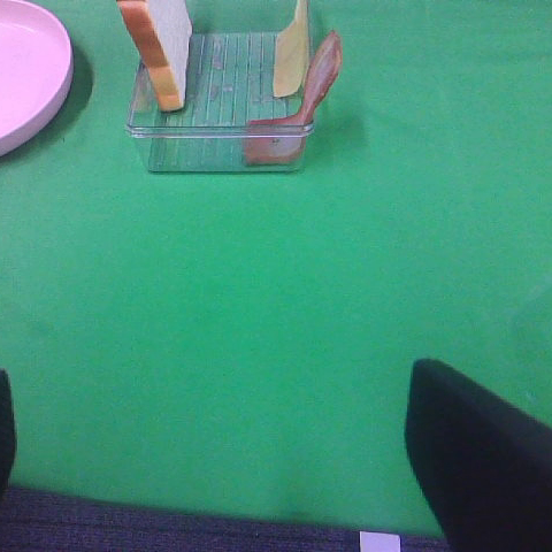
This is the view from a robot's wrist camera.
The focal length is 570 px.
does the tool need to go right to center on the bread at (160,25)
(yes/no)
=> No.
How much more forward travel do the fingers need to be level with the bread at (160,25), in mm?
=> 355 mm or so.
